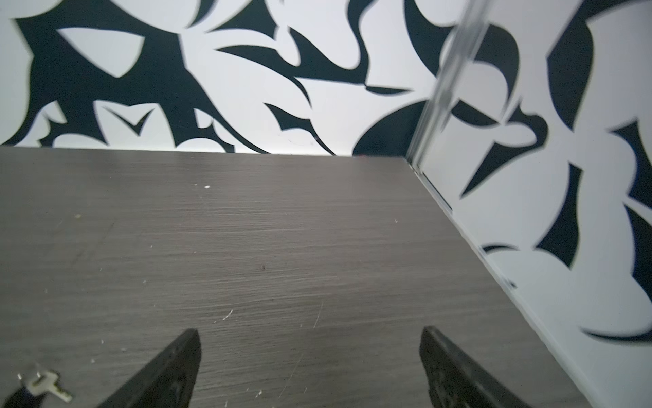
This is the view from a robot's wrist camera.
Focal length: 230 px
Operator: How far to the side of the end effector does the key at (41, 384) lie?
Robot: 0.213 m to the left
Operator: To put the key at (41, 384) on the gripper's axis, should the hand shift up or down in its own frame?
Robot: down
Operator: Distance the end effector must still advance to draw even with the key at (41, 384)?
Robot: 0.042 m
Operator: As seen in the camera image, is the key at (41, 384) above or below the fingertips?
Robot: below
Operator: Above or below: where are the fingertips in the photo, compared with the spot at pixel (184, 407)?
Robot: above
